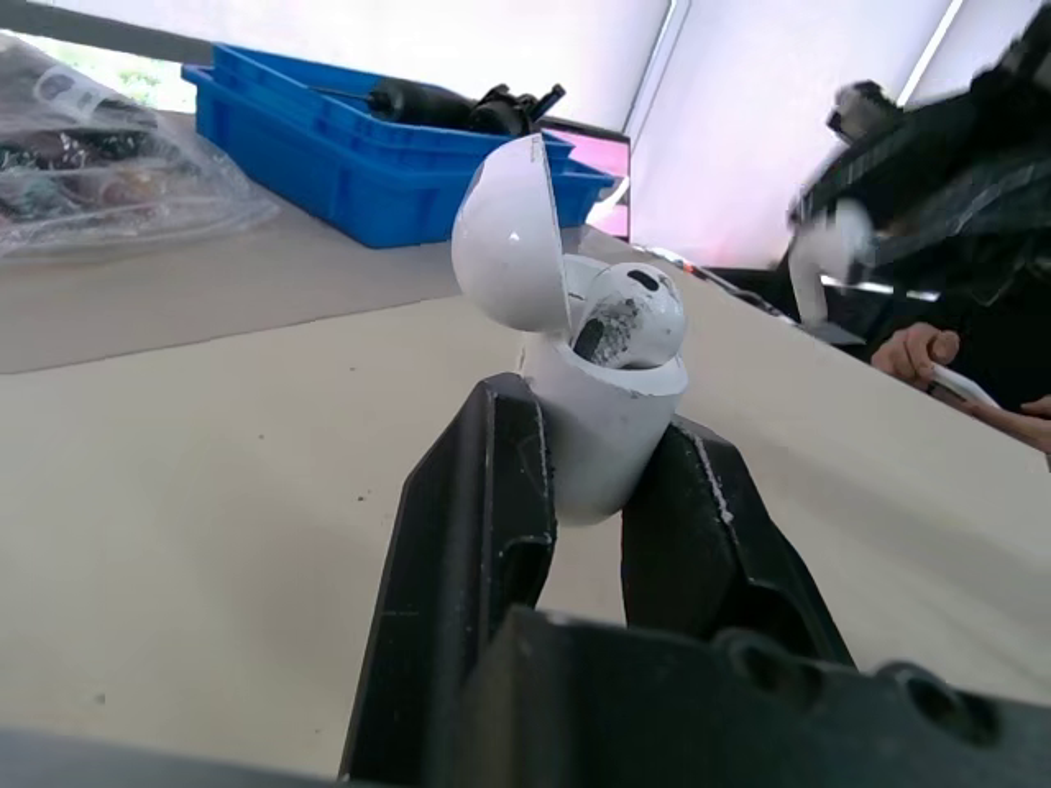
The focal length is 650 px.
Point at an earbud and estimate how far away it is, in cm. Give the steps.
Location: (633, 324)
Edge pixels: (619, 368), (651, 266)
Size in the image = √((651 - 619)² + (368 - 266)²) = 107 px
Physical size ≈ 1.4 cm
Distance from the camera = focal length × physical size / size in the image = 650 × 1.4 / 107 = 8.5 cm
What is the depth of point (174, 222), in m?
0.362
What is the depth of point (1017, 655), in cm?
29.4
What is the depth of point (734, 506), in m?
0.069
